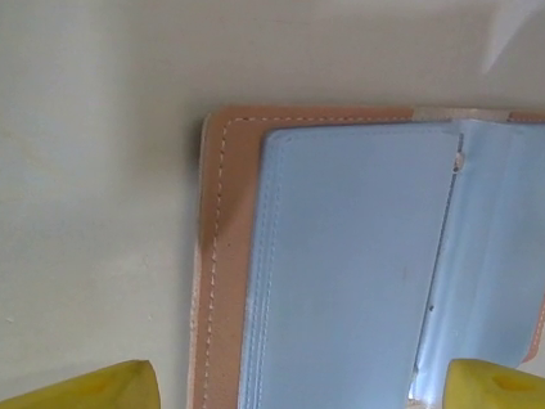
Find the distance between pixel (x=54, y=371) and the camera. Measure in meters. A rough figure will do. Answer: That's 0.10 meters.
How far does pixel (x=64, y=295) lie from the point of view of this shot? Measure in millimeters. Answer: About 98 millimeters from the camera.
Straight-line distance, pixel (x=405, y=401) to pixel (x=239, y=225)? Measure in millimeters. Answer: Estimated: 93 millimeters.
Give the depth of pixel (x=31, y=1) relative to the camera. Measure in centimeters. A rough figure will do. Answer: Looks like 8 centimeters.
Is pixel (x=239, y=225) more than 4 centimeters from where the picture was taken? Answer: yes
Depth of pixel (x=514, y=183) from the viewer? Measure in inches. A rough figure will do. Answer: It's 6 inches away.
